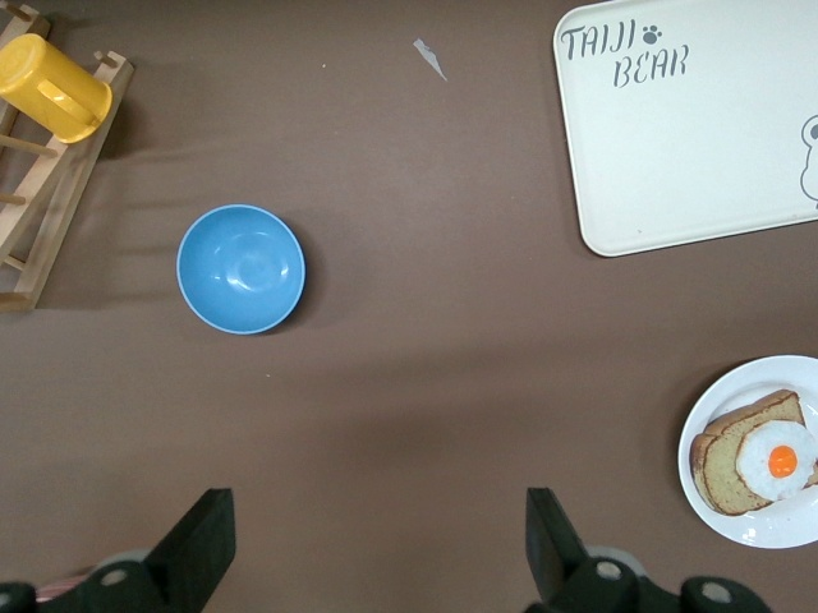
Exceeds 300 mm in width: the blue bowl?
Nope.

